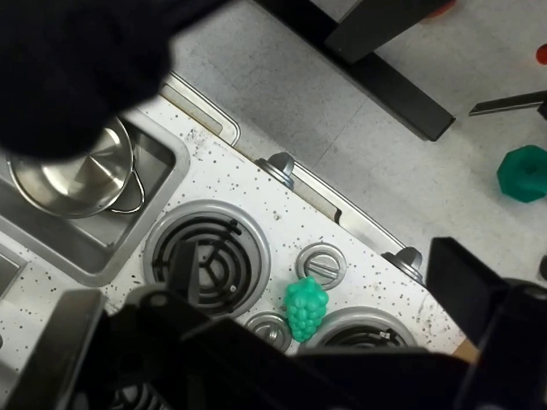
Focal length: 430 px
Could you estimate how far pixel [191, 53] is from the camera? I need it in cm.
93.3 centimeters
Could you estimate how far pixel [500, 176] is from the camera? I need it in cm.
106.6 centimeters
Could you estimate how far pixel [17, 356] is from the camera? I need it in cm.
43.4 centimeters
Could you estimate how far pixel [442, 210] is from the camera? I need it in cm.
107.6 centimeters
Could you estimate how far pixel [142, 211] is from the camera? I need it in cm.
43.3 centimeters
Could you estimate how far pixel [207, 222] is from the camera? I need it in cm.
43.2 centimeters
